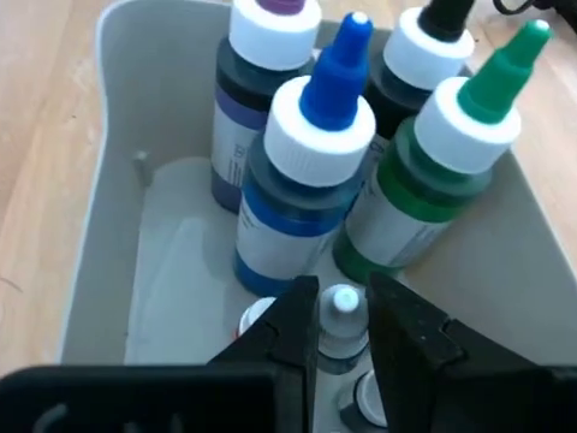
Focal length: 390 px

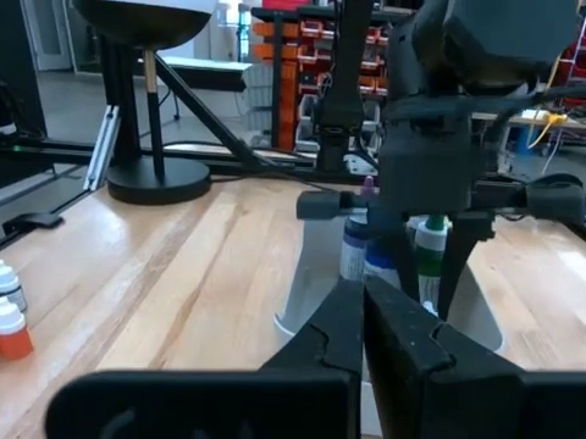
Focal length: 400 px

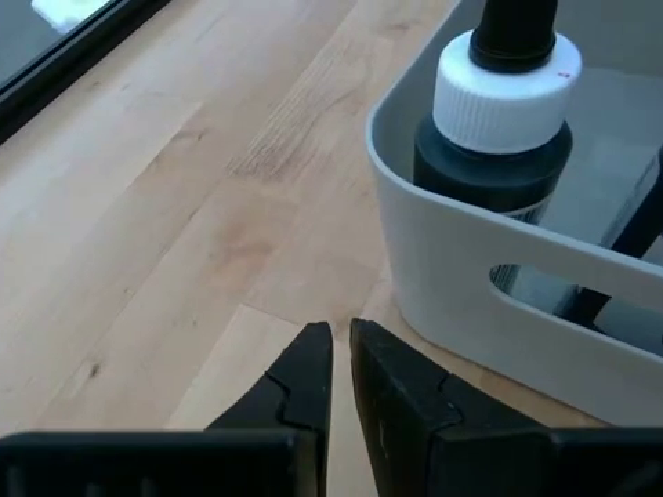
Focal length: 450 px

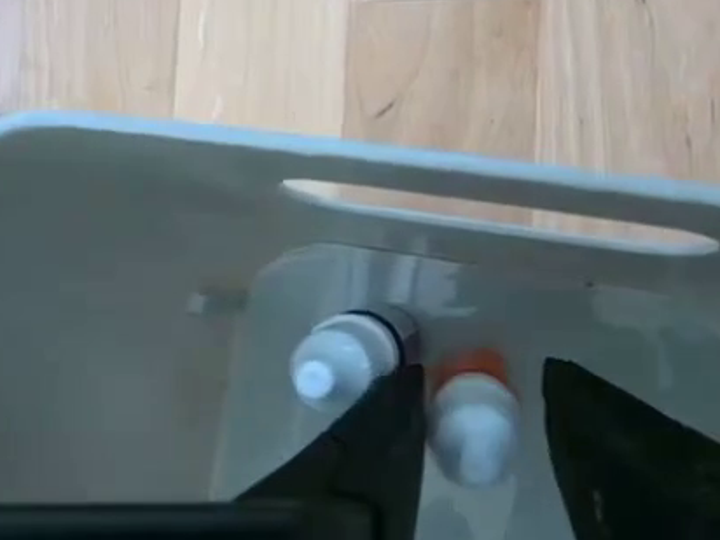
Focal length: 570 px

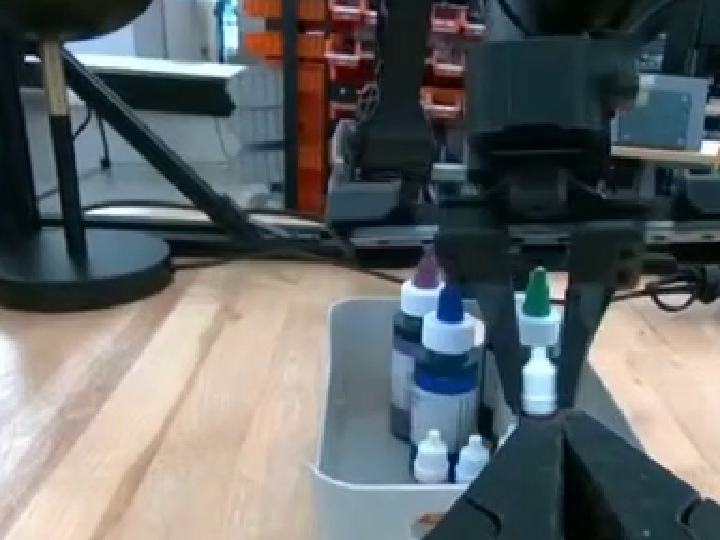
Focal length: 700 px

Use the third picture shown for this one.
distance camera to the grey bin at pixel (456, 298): 12.4 cm.
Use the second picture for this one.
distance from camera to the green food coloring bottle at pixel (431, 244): 30.7 cm.
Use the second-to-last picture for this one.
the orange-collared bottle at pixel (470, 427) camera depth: 8.8 cm.
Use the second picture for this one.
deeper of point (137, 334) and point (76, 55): Point (76, 55).
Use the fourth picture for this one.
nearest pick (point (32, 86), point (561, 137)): Point (561, 137).
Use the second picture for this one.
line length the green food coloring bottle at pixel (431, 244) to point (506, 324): 12.8 cm.
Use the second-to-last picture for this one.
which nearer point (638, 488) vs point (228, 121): Point (638, 488).
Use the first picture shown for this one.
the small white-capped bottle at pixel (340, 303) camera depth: 9.2 cm.
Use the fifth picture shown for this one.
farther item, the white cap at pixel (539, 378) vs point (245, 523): Point (245, 523).
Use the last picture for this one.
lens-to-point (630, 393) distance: 48.0 cm.
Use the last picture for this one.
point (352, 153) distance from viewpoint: 68.9 cm.
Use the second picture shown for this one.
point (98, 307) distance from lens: 36.7 cm.
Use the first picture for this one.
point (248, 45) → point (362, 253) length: 8.8 cm.
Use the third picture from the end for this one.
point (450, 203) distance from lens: 9.8 cm.
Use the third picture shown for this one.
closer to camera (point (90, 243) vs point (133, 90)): Point (90, 243).
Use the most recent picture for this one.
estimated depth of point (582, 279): 26.9 cm.
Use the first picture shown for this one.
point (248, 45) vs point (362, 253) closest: Point (248, 45).
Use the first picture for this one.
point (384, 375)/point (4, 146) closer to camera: Point (384, 375).
